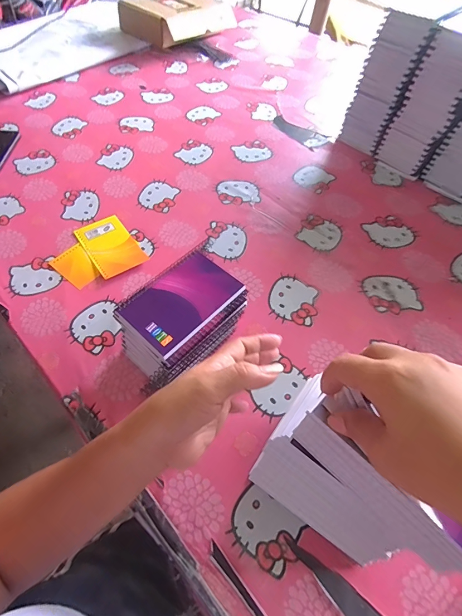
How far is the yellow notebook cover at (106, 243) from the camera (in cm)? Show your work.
Edge pixels: (94, 222), (127, 271)
True size ≈ 9.9 cm
Size in the image = √((127 - 94)² + (271 - 222)²) = 59 px
Focal length ≈ 350 px
Distance = focal length × true size / size in the image = 350 × 9.9 / 59 = 58.7 cm
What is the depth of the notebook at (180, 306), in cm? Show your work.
Edge pixels: (140, 341), (223, 270)
True size ≈ 12.6 cm
Size in the image = √((223 - 140)² + (341 - 270)²) = 109 px
Distance = focal length × true size / size in the image = 350 × 12.6 / 109 = 40.5 cm
